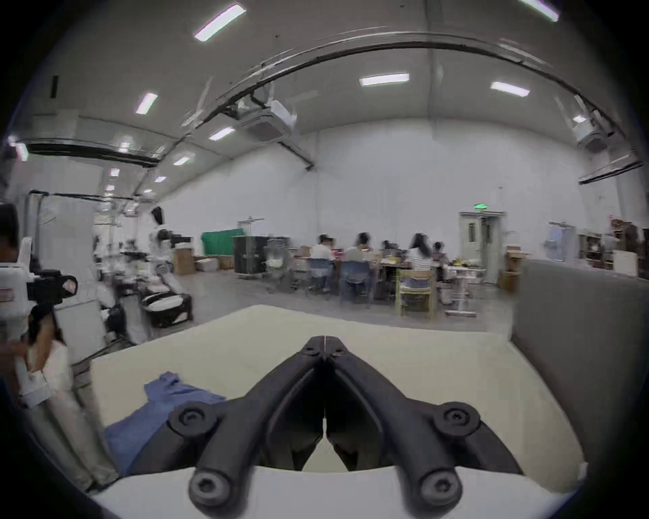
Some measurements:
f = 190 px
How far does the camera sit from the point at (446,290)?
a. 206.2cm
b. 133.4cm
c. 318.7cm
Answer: c.
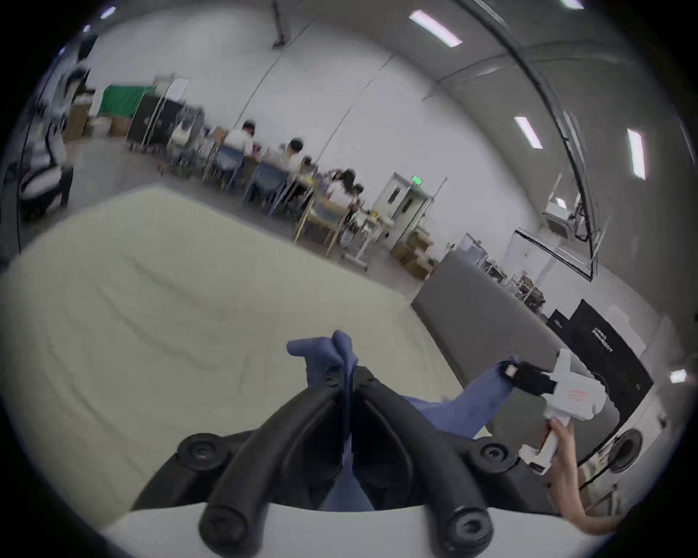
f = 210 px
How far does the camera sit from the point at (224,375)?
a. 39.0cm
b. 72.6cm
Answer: a.
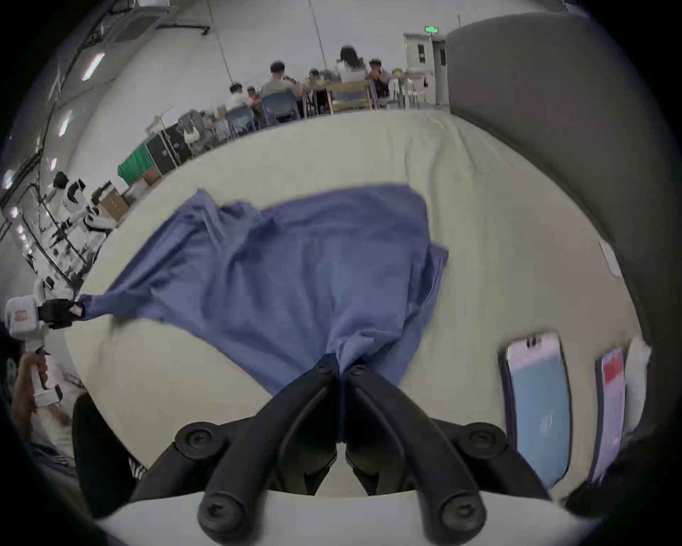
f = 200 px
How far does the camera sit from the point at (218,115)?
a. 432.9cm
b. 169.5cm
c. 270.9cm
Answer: c.
